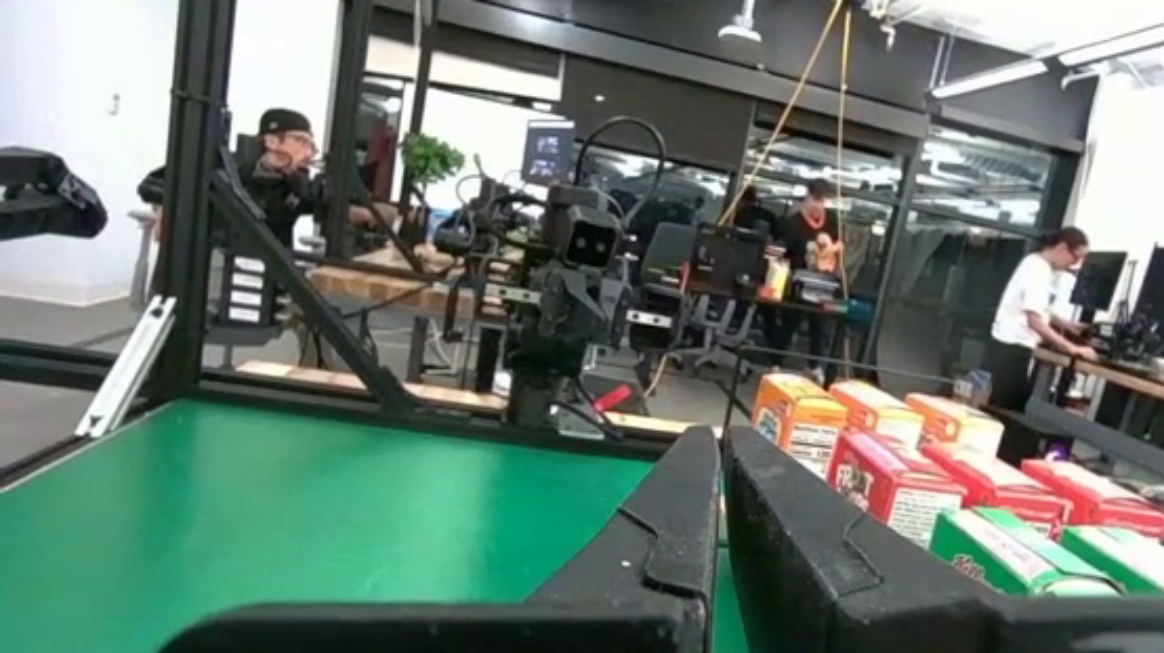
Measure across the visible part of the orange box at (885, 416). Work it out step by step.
Real size ≈ 7.6 cm
Edges: (829, 389), (920, 434)
Size in the image = √((920 - 829)² + (434 - 389)²) = 102 px
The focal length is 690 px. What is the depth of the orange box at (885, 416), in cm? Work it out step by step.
Distance from the camera = focal length × real size / size in the image = 690 × 7.6 / 102 = 51.4 cm
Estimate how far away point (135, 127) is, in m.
3.64
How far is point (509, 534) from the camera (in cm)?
53.5
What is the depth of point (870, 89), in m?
5.15
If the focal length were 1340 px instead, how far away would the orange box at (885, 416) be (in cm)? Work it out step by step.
Distance from the camera = focal length × real size / size in the image = 1340 × 7.6 / 102 = 99.8 cm
